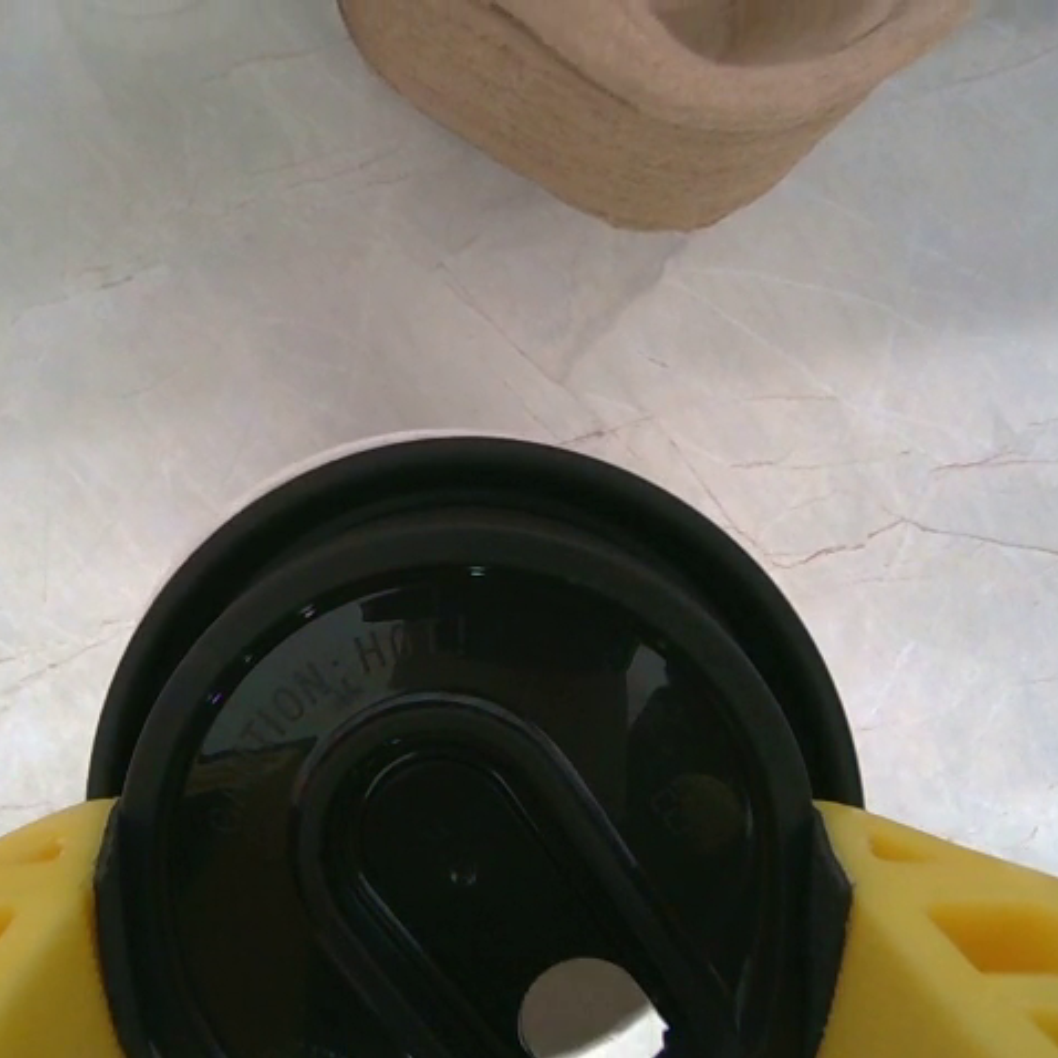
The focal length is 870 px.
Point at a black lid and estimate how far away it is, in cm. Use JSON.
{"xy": [463, 720], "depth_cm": 8.2}
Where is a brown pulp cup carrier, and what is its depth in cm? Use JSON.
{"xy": [656, 111], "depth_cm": 12.6}
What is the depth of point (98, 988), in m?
0.08
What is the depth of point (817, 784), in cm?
9.1
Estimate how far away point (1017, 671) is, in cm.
22.8
